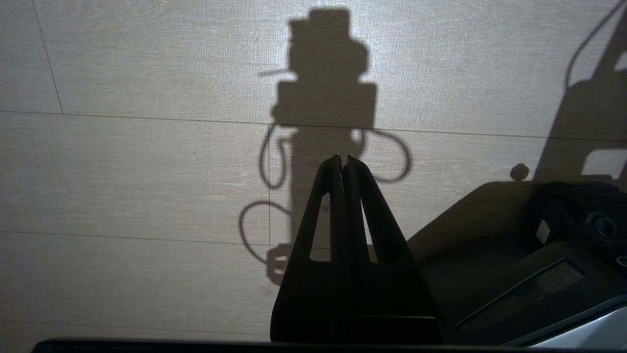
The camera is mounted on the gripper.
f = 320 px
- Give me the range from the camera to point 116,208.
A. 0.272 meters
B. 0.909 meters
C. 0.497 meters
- C
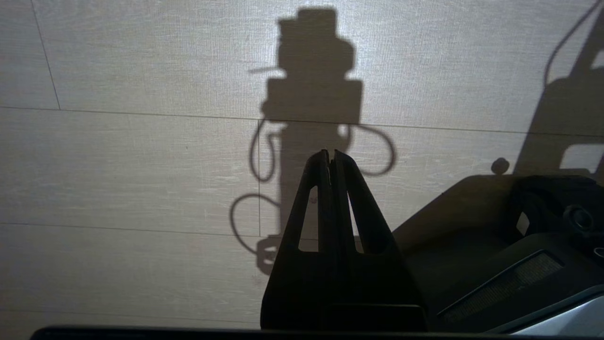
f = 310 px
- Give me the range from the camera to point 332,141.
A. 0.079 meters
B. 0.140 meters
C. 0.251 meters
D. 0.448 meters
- D
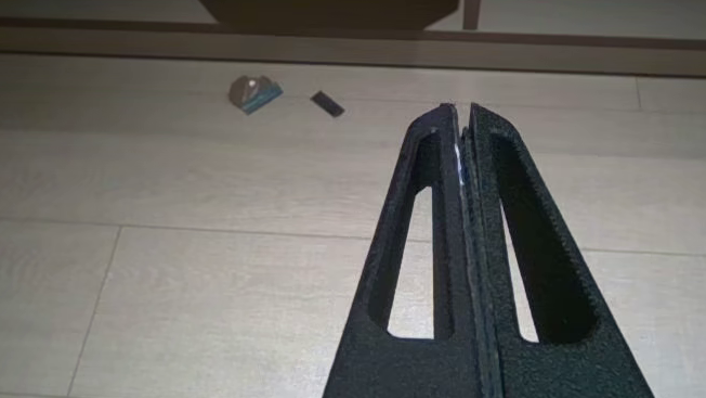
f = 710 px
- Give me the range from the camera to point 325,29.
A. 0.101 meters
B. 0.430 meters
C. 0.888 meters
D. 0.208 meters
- C
